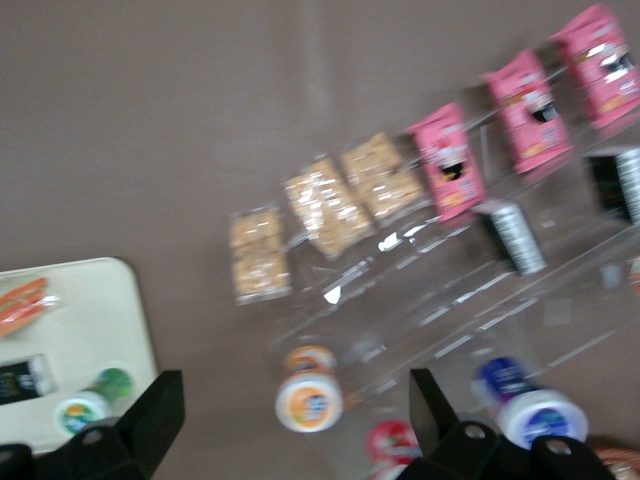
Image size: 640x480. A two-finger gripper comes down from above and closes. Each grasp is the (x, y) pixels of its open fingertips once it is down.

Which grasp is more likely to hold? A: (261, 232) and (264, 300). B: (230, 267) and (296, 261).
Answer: B

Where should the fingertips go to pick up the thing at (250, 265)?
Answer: [[229, 258], [293, 249]]

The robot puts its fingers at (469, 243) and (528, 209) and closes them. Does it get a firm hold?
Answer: Yes

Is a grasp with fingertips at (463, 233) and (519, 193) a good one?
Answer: Yes

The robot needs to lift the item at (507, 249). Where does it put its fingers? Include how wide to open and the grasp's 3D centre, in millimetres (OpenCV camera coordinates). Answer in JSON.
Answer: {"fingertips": [[474, 252], [536, 226]], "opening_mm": 68, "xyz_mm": [187, -1, 397]}

